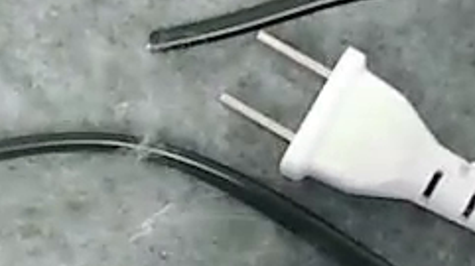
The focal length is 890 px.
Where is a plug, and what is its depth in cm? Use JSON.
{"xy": [363, 140], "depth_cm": 14.8}
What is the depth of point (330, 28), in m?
0.164
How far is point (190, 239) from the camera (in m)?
0.157
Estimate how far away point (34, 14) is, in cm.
16.3
